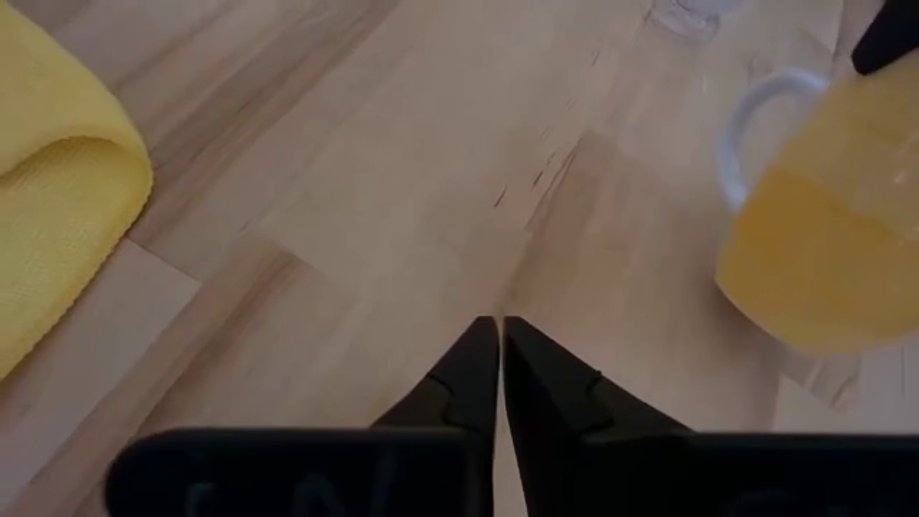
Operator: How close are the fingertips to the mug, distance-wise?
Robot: ~13.6 cm.
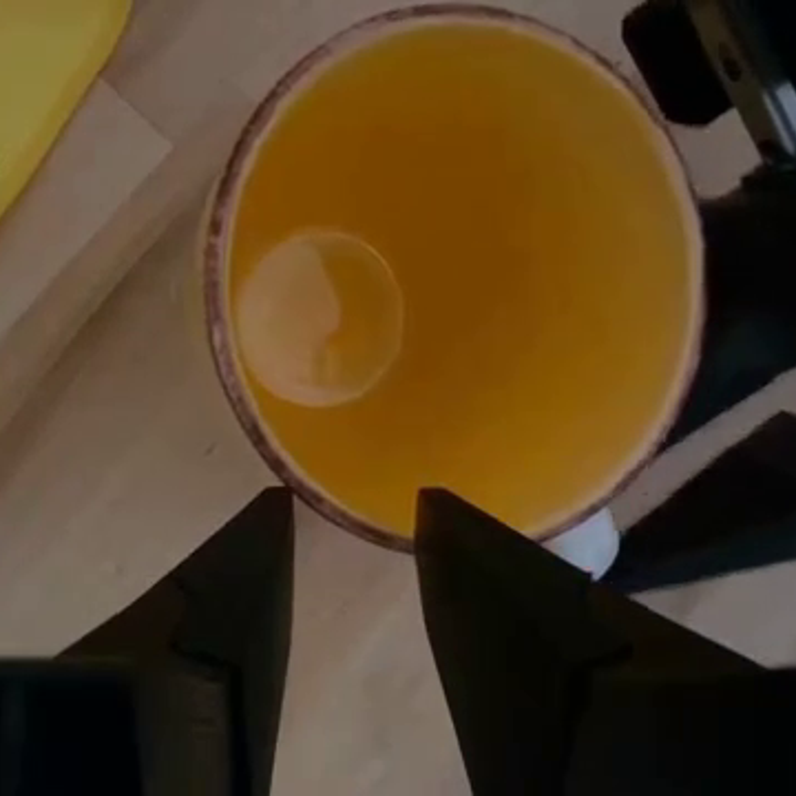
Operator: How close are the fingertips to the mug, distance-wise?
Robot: ~7.6 cm.
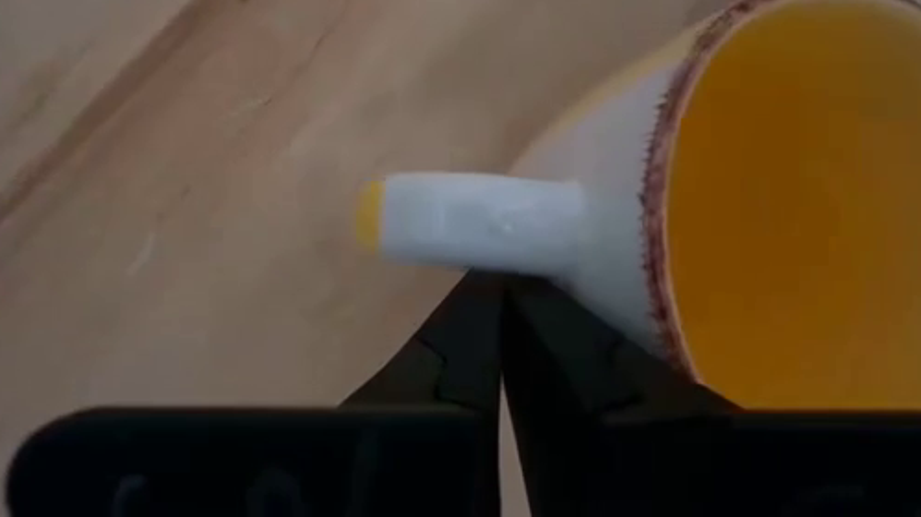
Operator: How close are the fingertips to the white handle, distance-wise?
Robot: ~2.3 cm.
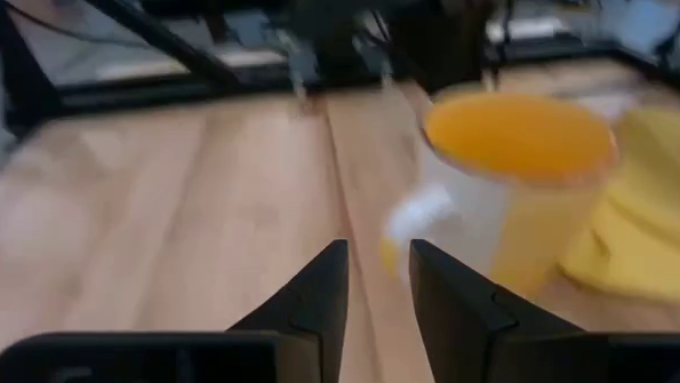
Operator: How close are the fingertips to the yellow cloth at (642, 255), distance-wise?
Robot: ~20.4 cm.
